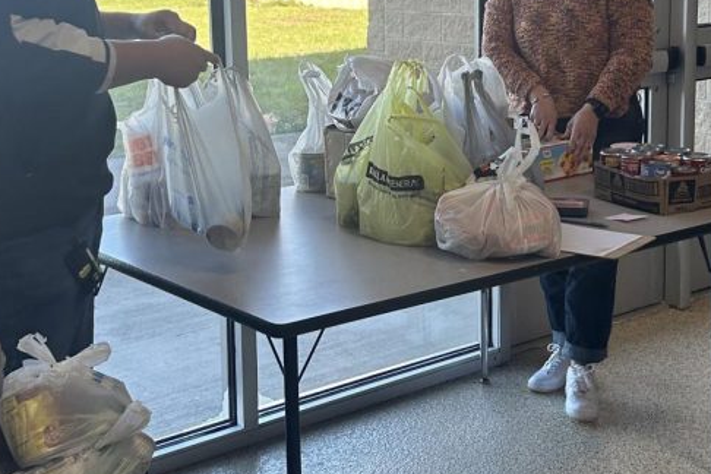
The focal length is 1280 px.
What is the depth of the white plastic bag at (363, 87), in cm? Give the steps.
Edge pixels: (370, 54), (340, 129)
True size ≈ 18.8 cm
Apparent size = √((370 - 340)² + (129 - 54)²) = 81 px
Distance from the camera = focal length · true size / apparent size = 1280 · 18.8 / 81 = 297.1 cm
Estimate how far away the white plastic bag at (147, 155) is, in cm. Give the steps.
Edge pixels: (149, 83), (155, 228)
True size ≈ 31.0 cm
Apparent size = √((155 - 149)² + (228 - 83)²) = 145 px
Distance from the camera = focal length · true size / apparent size = 1280 · 31.0 / 145 = 273.7 cm
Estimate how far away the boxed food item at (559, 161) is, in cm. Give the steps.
Edge pixels: (536, 161), (592, 161)
True size ≈ 13.6 cm
Apparent size = 592 - 536 = 56 px
Distance from the camera = focal length · true size / apparent size = 1280 · 13.6 / 56 = 310.9 cm
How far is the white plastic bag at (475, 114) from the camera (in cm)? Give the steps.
Edge pixels: (454, 56), (484, 168)
True size ≈ 26.4 cm
Apparent size = √((484 - 454)² + (168 - 56)²) = 116 px
Distance from the camera = focal length · true size / apparent size = 1280 · 26.4 / 116 = 291.3 cm
